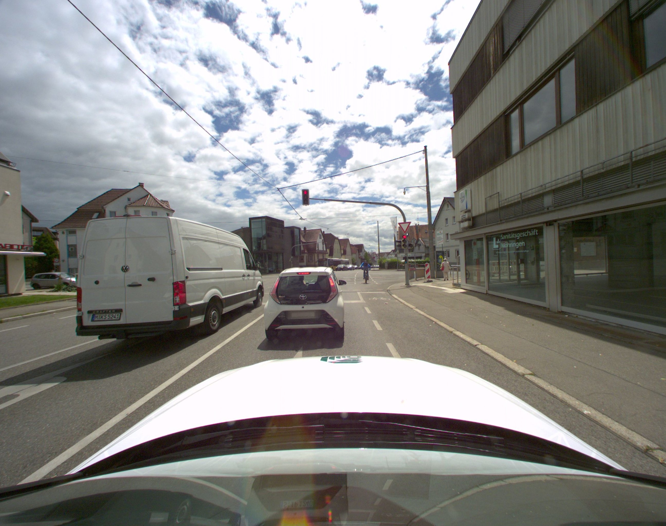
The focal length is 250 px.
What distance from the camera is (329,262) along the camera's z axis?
178ft

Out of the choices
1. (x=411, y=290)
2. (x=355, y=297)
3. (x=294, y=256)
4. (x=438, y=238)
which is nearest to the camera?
(x=355, y=297)

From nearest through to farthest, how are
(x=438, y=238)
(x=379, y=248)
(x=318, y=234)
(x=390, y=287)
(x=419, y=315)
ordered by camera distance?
(x=419, y=315) → (x=390, y=287) → (x=438, y=238) → (x=379, y=248) → (x=318, y=234)

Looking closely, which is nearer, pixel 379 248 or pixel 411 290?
pixel 411 290

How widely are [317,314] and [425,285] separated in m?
10.8

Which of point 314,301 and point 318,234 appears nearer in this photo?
point 314,301

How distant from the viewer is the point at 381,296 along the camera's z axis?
11.4m

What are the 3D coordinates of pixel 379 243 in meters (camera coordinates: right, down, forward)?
(9.75, -4.05, 57.83)

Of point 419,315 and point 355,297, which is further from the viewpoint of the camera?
point 355,297

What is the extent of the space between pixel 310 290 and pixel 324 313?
52cm

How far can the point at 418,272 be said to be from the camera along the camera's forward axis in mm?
21725

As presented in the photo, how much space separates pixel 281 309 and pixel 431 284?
38.6 feet

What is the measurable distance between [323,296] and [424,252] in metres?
52.9

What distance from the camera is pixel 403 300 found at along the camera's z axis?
9.95 meters

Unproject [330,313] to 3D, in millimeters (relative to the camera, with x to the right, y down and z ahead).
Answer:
(-143, 995, 4834)

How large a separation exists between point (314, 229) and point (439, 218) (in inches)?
1246

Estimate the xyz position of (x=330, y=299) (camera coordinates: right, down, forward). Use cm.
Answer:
(-14, 77, 504)

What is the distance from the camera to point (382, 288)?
1490 centimetres

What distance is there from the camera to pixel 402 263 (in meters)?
45.4

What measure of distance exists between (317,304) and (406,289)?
30.0ft

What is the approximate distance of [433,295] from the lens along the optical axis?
10.3 m

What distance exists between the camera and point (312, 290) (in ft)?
16.4

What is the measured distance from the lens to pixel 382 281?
20490mm
